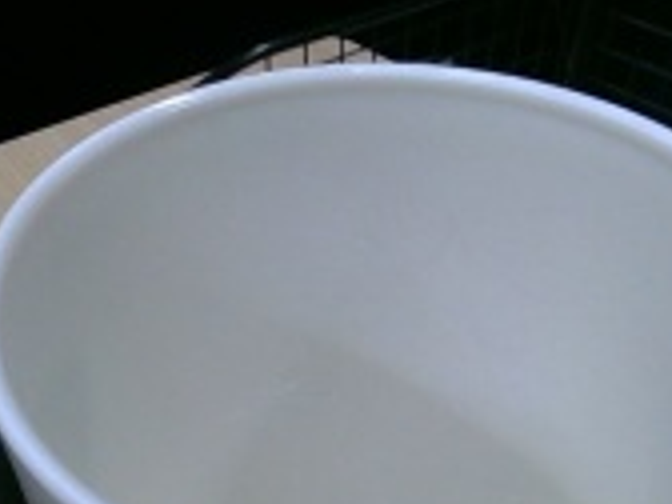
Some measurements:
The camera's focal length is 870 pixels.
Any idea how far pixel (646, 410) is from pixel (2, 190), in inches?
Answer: They're about 17.8 in apart.
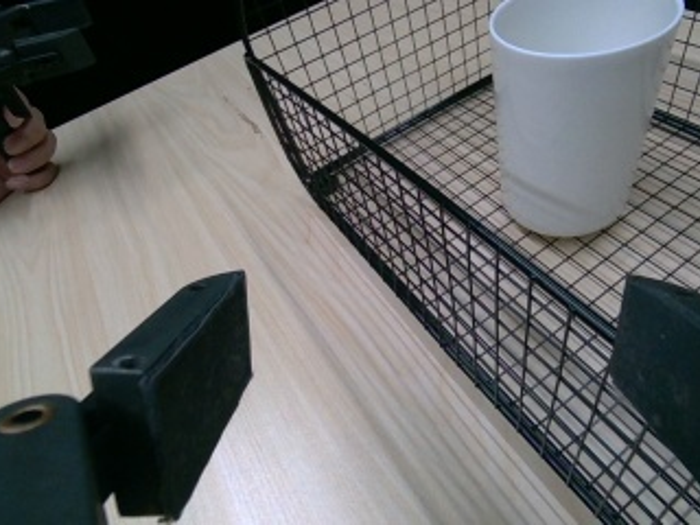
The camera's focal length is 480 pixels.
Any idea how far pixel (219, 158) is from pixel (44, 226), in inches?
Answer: They're about 5.8 in apart.
